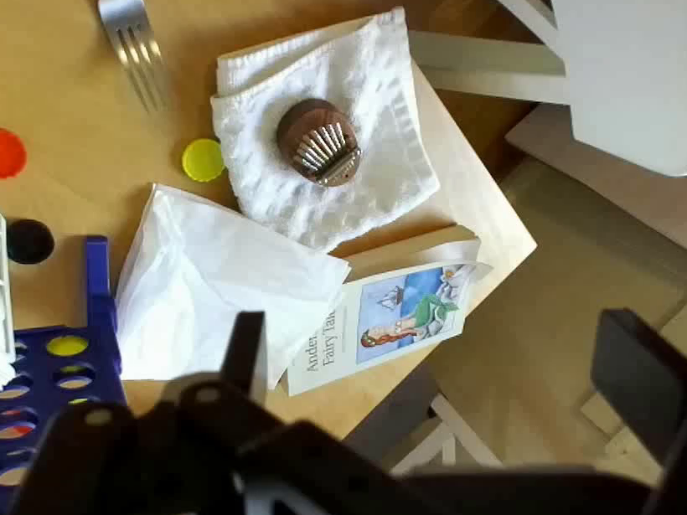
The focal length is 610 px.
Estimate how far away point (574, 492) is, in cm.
9.2
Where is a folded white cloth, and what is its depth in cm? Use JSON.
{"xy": [248, 138], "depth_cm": 42.8}
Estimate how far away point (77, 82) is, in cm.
38.3
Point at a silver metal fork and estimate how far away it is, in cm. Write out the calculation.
Location: (131, 29)
Opposite edges: (106, 36), (150, 22)
Apparent size = √((150 − 106)² + (36 − 22)²) = 46 px
Actual size ≈ 2.8 cm
Depth = focal length × actual size ÷ apparent size = 610 × 2.8 ÷ 46 = 37.1 cm
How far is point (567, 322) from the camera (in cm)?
131.8
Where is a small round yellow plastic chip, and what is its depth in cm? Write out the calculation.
Location: (204, 160)
Opposite edges: (197, 139), (206, 183)
Apparent size = √((206 − 197)² + (183 − 139)²) = 45 px
Actual size ≈ 3.2 cm
Depth = focal length × actual size ÷ apparent size = 610 × 3.2 ÷ 45 = 43.4 cm
